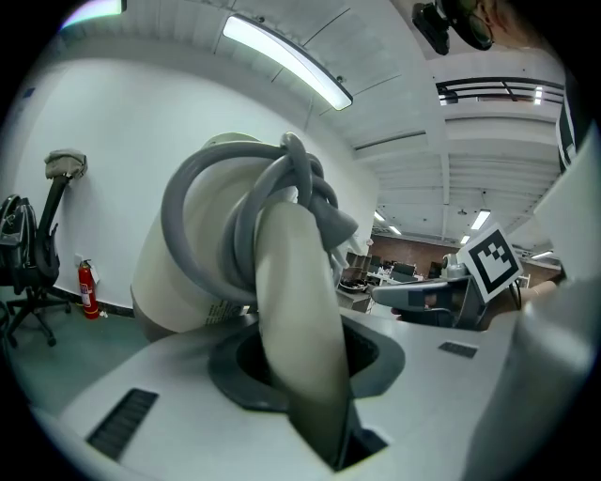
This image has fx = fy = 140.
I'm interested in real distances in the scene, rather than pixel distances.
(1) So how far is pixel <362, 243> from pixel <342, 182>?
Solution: approximately 3.6 feet
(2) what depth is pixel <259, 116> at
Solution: approximately 3.4 feet
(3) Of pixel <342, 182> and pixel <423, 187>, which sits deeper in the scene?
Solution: pixel <423, 187>
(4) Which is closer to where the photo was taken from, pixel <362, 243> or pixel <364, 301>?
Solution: pixel <364, 301>
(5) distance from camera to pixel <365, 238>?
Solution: approximately 7.6 feet
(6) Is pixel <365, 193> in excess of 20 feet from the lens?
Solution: no
